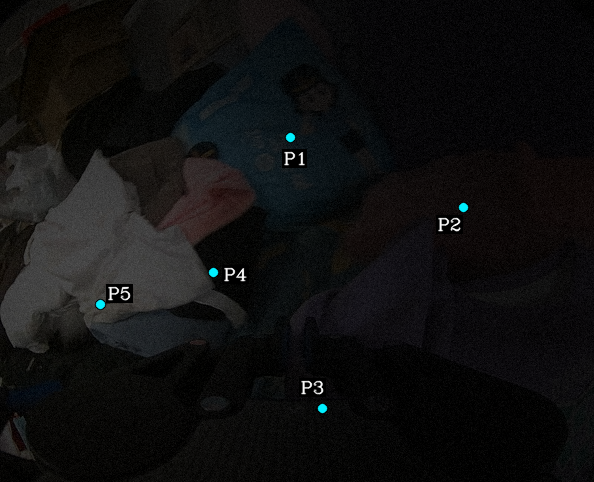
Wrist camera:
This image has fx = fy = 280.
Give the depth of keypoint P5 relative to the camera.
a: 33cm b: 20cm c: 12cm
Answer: a
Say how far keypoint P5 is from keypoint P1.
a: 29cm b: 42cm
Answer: b
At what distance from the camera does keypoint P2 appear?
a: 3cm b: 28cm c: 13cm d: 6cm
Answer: b
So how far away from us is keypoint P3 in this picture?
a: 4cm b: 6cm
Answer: b
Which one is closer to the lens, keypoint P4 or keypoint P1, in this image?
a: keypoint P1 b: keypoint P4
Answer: b
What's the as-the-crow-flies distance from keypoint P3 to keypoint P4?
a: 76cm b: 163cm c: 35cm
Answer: c
